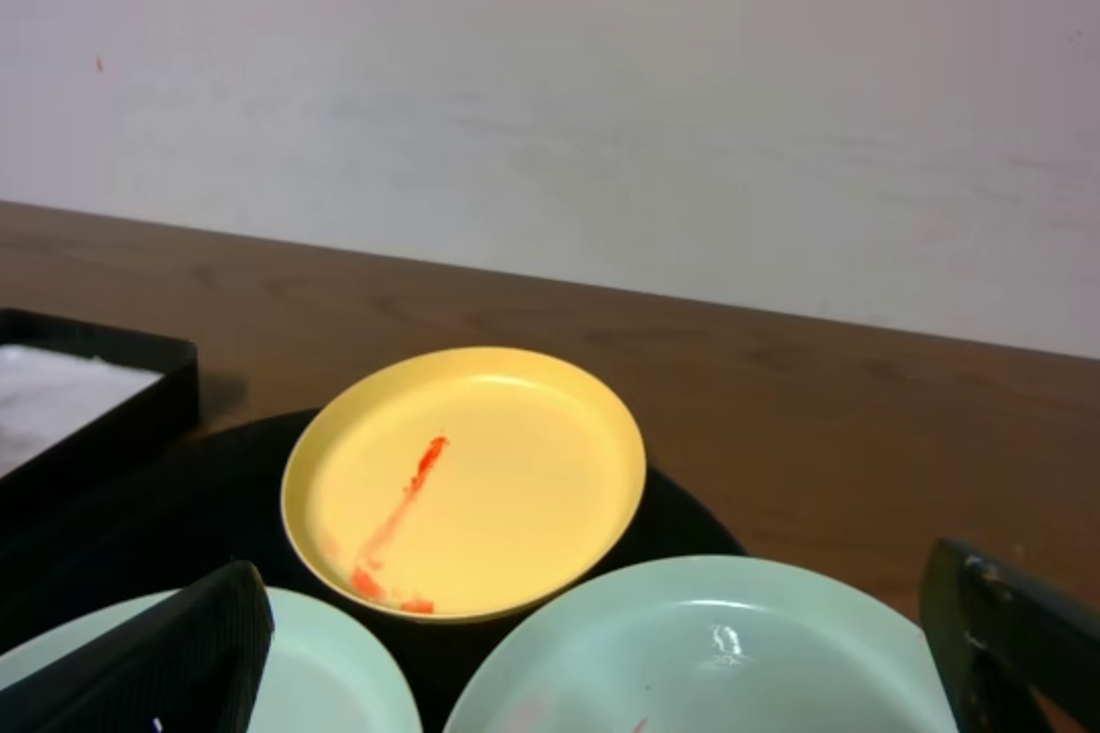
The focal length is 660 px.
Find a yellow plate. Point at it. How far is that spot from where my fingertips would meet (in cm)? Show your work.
Where the fingertips would meet: pixel (573, 606), depth ≈ 9.5 cm
Yellow plate: pixel (465, 477), depth ≈ 34.5 cm
Forward = object depth - fingertip depth = 34.5 - 9.5 = 25.0 cm
Right of the fingertips ≈ -5.7 cm
Down from the fingertips ≈ 2.4 cm
Straight-line distance = √(forward² + right² + down²) = √(25.0² + (-5.7)² + 2.4²) = 25.8 cm
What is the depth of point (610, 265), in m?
0.623
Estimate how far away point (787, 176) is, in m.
0.549
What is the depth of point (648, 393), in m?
0.472
